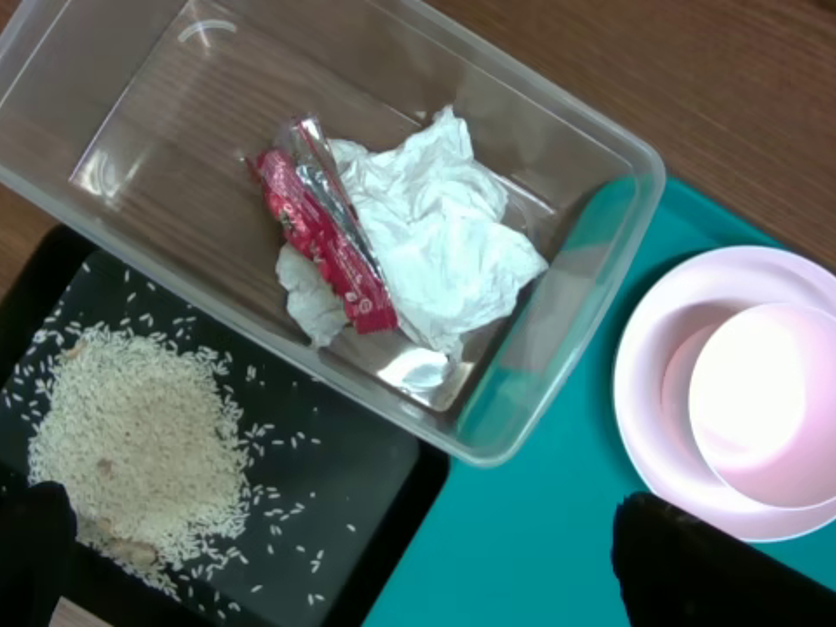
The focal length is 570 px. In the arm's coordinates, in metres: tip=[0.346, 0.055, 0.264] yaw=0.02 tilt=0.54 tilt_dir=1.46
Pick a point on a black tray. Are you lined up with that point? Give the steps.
Black tray: pixel (363, 505)
Spot straight below the gripper: (313, 400)
Gap right in the picture ~ 0.032 m
Gap up in the picture ~ -0.067 m
Picture right, in the arm's axes = (cos(yaw), sin(yaw)) = (cos(0.02), sin(0.02)) = (1.000, 0.020)
Picture up, in the arm's axes = (-sin(yaw), cos(yaw)) = (-0.020, 1.000)
Move = gap right * picture right + gap up * picture up = 0.032 * (1.000, 0.020) + (-0.067) * (-0.020, 1.000) = (0.033, -0.066) m
Target = tip + move = (0.346, 0.055) + (0.033, -0.066) = (0.379, -0.011) m
Distance to move = sqrt(0.033**2 + (-0.066)**2) = 0.074 m
Lined up (within 0.02 m)? 0.074 >= 0.02, so no
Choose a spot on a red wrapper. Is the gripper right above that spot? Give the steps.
Red wrapper: pixel (330, 235)
Spot straight below the gripper: (313, 400)
Gap right in the picture ~ 0.007 m
Gap up in the picture ~ 0.097 m
Picture right, in the arm's axes = (cos(yaw), sin(yaw)) = (cos(0.02), sin(0.02)) = (1.000, 0.020)
Picture up, in the arm's axes = (-sin(yaw), cos(yaw)) = (-0.020, 1.000)
Move = gap right * picture right + gap up * picture up = 0.007 * (1.000, 0.020) + 0.097 * (-0.020, 1.000) = (0.005, 0.097) m
Target = tip + move = (0.346, 0.055) + (0.005, 0.097) = (0.351, 0.152) m
Distance to move = sqrt(0.005**2 + 0.097**2) = 0.097 m
Lined up (within 0.02 m)? 0.097 >= 0.02, so no
